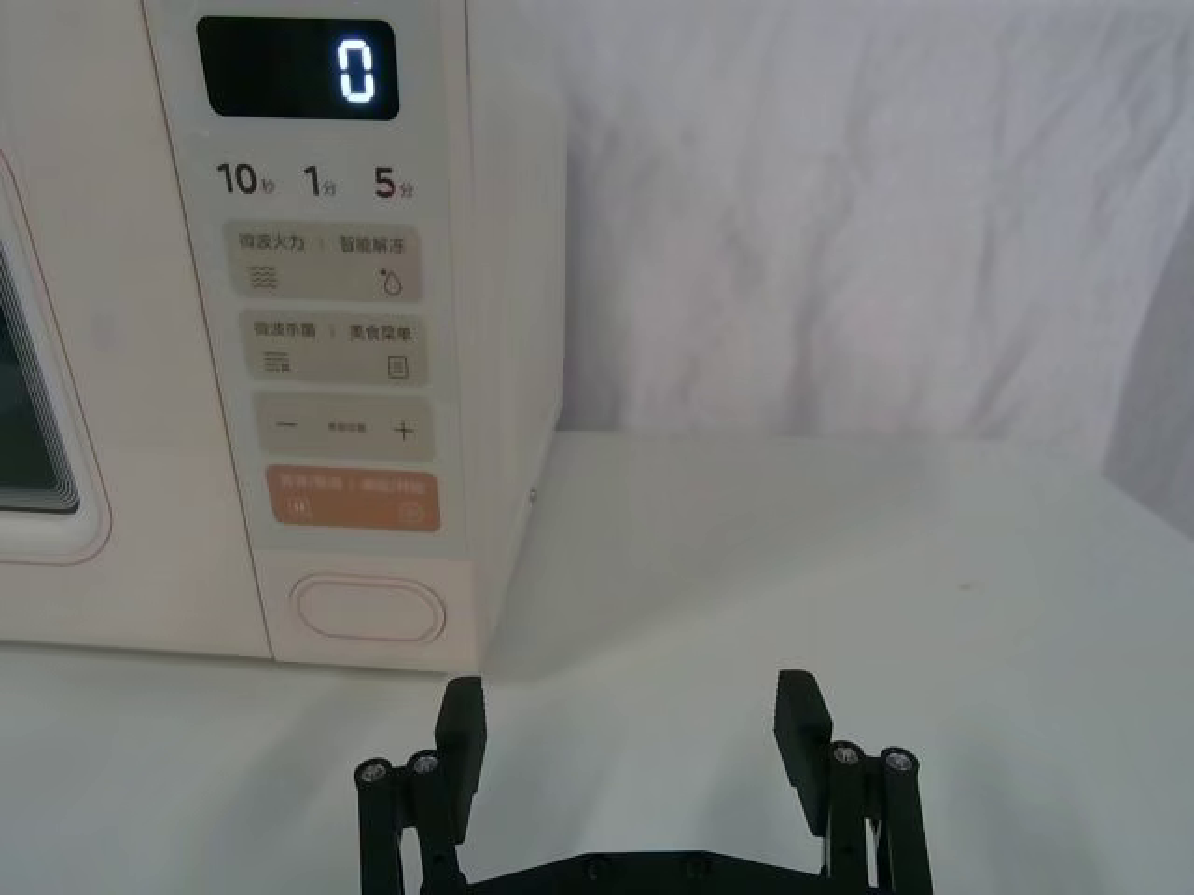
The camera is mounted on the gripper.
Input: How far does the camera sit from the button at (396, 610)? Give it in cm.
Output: 26.8 centimeters
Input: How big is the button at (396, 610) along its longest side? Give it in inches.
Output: 2.2 inches
